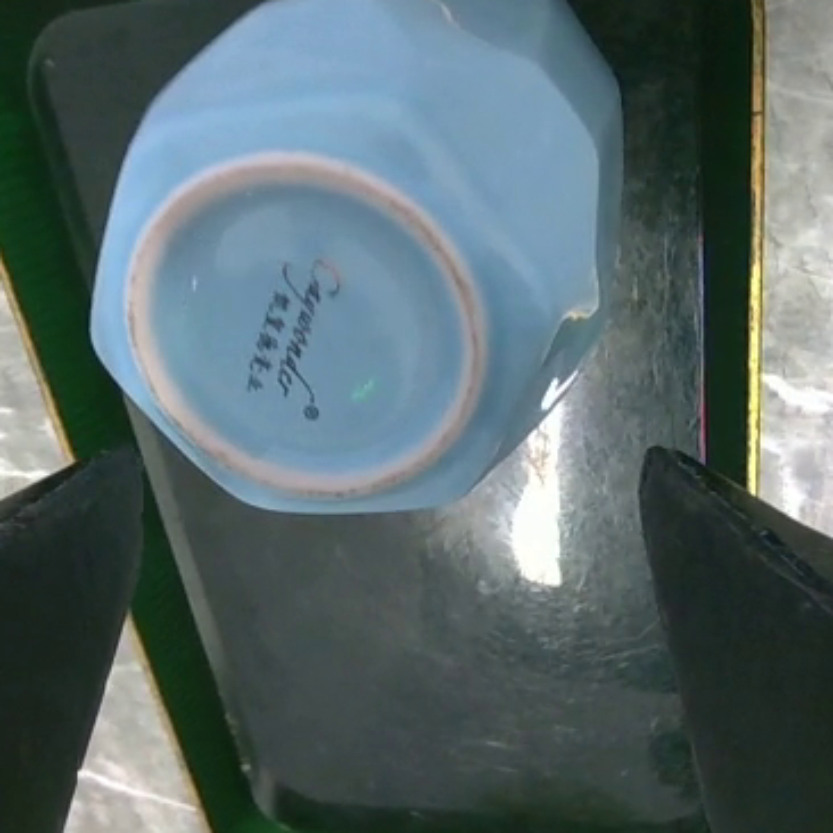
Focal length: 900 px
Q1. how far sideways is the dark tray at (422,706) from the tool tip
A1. right: 5mm

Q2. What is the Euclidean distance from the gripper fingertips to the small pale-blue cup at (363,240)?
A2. 55mm

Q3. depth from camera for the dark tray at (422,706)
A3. 298mm

